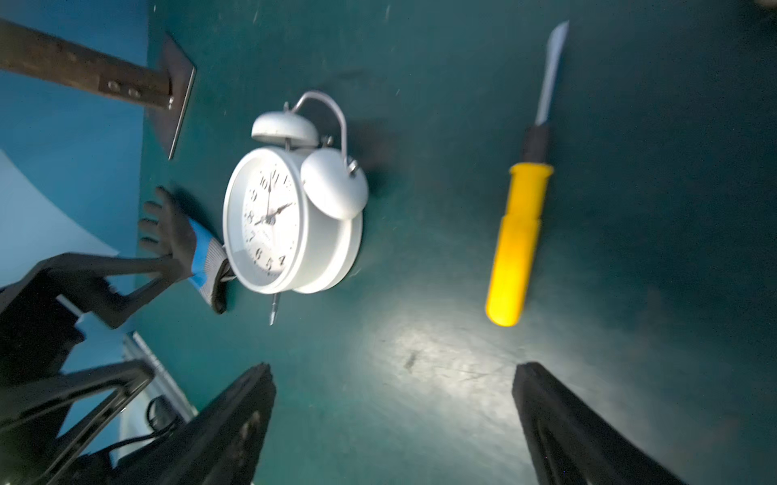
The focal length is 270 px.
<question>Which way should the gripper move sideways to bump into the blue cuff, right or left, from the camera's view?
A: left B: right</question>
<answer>A</answer>
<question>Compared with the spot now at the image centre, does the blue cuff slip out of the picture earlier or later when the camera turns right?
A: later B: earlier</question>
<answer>B</answer>
